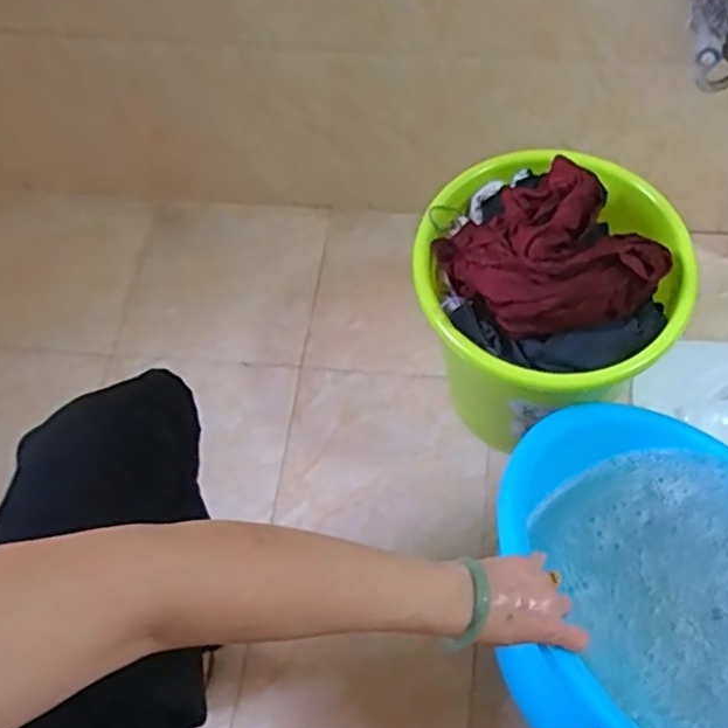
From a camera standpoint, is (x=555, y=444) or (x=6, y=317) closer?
(x=555, y=444)

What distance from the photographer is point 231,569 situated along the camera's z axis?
345 mm

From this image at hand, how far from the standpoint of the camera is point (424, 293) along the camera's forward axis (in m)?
0.77

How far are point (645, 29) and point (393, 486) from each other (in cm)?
68.6

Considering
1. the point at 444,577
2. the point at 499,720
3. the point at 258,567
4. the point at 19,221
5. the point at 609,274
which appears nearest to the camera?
the point at 258,567

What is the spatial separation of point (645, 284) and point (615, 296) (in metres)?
0.06

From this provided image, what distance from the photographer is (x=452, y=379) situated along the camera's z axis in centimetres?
104.0

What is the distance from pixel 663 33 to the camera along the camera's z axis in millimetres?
898

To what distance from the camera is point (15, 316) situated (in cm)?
121.4

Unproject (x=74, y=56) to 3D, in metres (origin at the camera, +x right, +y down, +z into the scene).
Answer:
(-0.397, -0.422, 1.146)

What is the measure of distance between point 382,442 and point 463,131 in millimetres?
487

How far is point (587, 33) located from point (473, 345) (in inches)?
19.04

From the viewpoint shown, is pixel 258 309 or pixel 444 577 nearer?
pixel 444 577

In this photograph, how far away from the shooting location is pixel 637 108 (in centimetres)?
97.8

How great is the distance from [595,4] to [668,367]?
0.51 meters

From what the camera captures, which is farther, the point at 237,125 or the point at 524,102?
the point at 237,125

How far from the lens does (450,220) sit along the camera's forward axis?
0.83m

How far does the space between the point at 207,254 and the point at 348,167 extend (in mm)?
272

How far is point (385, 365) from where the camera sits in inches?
42.36

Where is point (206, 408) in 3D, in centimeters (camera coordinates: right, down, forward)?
(-22.9, 7.5, 107.7)

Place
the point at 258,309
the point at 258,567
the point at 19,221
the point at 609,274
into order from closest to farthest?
the point at 258,567, the point at 609,274, the point at 258,309, the point at 19,221

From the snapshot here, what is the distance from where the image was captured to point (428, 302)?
30.12 inches

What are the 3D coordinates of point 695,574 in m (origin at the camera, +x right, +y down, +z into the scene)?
(0.392, 0.247, 0.725)
